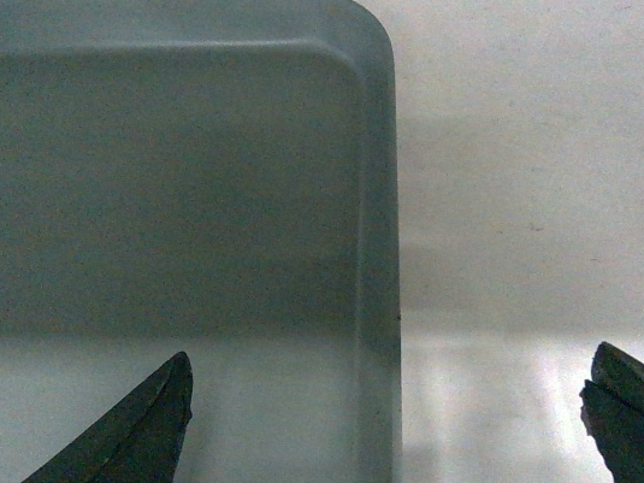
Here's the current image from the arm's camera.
- the tray at (164, 172) observed depth: 154 mm.
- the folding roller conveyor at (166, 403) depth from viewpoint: Not in view.
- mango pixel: Not in view.
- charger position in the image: Not in this picture.
- depth to point (519, 416): 113 mm.
- front-most of point (116, 327), point (152, 74): Point (116, 327).
